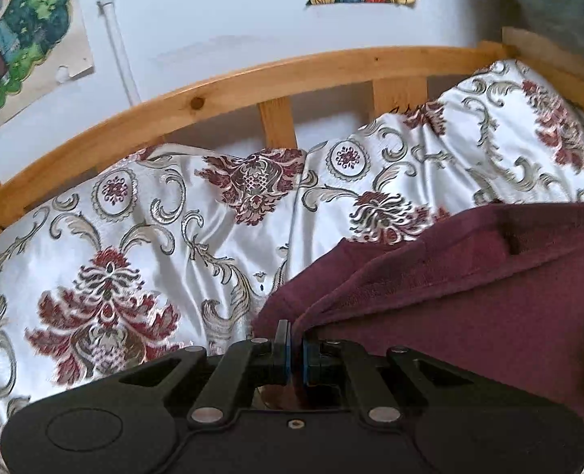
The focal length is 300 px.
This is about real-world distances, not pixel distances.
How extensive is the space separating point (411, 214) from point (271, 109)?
25.2cm

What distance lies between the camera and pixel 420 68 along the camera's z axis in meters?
0.436

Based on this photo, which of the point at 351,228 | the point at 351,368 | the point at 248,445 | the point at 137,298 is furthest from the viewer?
the point at 351,228

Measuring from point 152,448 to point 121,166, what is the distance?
15.89 inches

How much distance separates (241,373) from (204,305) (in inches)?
8.83

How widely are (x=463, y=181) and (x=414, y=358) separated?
0.325 m

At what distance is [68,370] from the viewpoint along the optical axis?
196 mm

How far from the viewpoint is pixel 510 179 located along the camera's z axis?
330 millimetres

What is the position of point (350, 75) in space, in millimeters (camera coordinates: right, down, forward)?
(89, -253, 418)

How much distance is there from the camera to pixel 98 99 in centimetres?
37.1

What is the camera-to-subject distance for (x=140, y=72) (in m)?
0.377

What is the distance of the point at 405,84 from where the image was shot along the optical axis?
45.2cm

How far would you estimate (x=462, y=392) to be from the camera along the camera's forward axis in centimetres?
6.1

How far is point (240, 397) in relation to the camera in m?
0.069

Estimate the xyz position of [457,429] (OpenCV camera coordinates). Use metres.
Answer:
(0.035, 0.040, 0.047)

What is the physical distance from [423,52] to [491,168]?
24.7 centimetres

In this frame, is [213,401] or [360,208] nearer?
[213,401]

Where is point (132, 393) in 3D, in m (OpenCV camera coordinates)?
(-0.041, 0.039, 0.062)

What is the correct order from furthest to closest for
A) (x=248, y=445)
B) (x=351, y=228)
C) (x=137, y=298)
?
(x=351, y=228) → (x=137, y=298) → (x=248, y=445)

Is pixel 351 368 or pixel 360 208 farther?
pixel 360 208

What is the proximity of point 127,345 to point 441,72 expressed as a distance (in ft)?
2.052

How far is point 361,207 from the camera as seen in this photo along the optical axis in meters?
0.347

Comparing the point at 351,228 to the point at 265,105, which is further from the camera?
the point at 265,105
